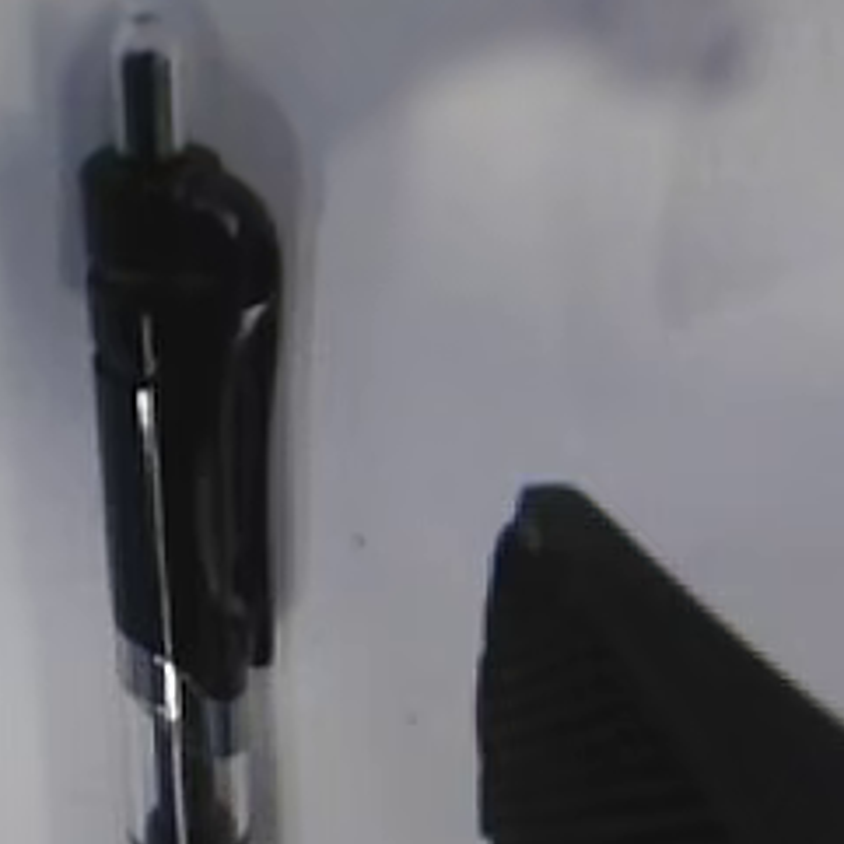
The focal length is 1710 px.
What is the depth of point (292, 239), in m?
0.145
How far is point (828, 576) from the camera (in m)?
0.153
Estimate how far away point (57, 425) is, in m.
0.153
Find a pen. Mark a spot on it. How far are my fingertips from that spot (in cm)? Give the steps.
Where the fingertips would meet: at (155, 544), depth ≈ 12.1 cm
Pen: at (190, 569), depth ≈ 14.5 cm
Ahead = object depth - fingertip depth = 14.5 - 12.1 = 2.4 cm
Right of the fingertips ≈ 0.3 cm
Down from the fingertips ≈ 0.7 cm
Straight-line distance = √(ahead² + right² + down²) = √(2.4² + 0.3² + 0.7²) = 2.5 cm
